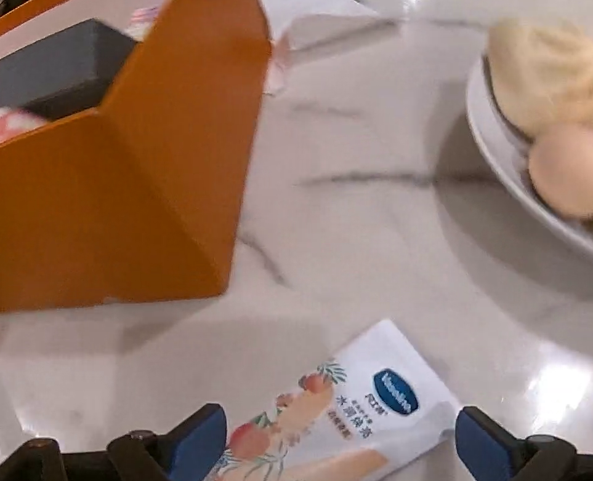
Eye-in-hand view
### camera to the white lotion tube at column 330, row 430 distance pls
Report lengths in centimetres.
15.4 centimetres from the camera.

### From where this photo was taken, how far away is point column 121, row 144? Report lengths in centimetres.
Looks like 14.1 centimetres.

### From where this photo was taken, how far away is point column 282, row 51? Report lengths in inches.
Looks like 12.3 inches.

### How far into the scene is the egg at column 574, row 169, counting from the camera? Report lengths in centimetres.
Its depth is about 15.9 centimetres.

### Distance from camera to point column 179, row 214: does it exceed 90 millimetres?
yes

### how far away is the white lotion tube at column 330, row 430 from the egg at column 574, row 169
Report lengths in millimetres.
Estimated: 139 millimetres.

